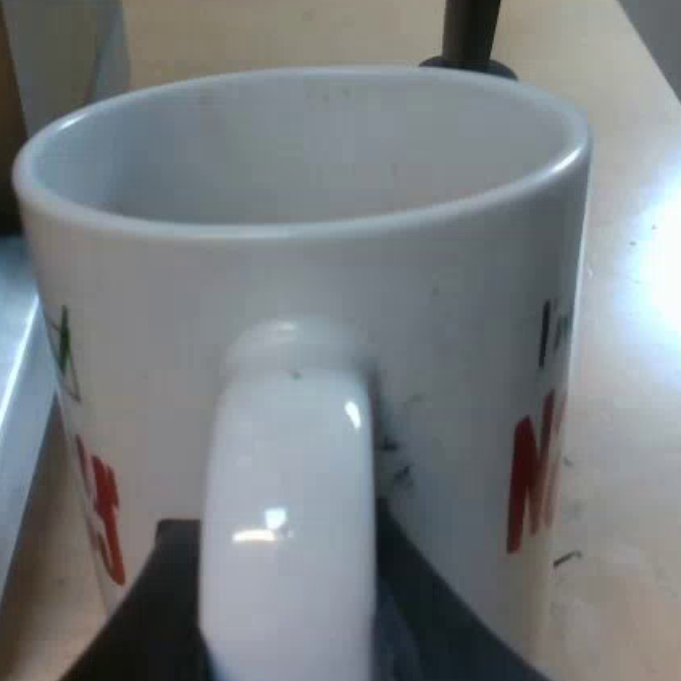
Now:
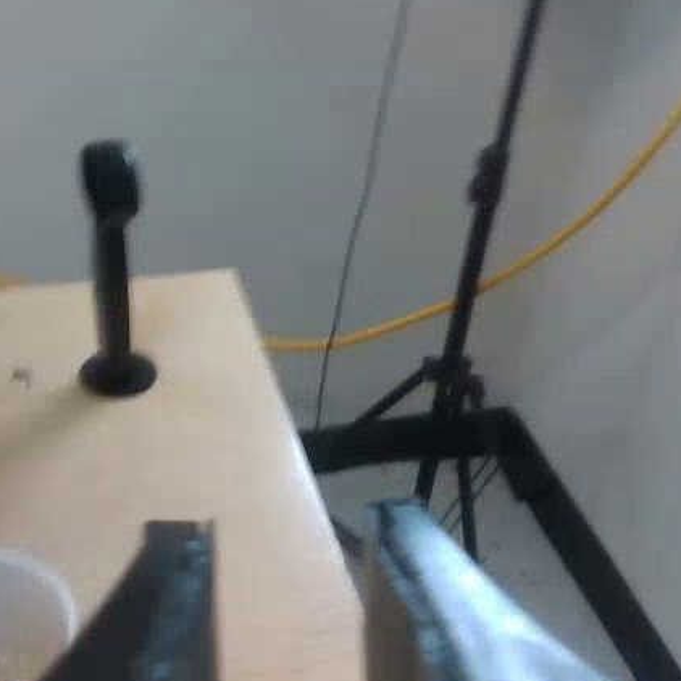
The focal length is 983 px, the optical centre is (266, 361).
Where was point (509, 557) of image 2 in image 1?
out of view
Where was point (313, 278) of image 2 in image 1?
hidden
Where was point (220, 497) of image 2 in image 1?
[616, 231]
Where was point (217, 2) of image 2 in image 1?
out of view
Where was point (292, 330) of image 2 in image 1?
hidden
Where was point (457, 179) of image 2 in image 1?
out of view
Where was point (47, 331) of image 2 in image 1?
[374, 32]
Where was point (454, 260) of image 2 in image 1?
out of view
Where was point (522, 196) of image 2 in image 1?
out of view
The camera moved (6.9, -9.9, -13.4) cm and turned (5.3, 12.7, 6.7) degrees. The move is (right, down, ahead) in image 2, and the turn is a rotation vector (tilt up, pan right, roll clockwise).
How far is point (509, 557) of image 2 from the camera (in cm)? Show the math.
Same point in image 1: out of view, so can't triangulate
Estimated depth ≈ 151.2 cm
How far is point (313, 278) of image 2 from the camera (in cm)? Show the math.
Same point in image 1: hidden, so can't triangulate
Estimated depth ≈ 134.6 cm
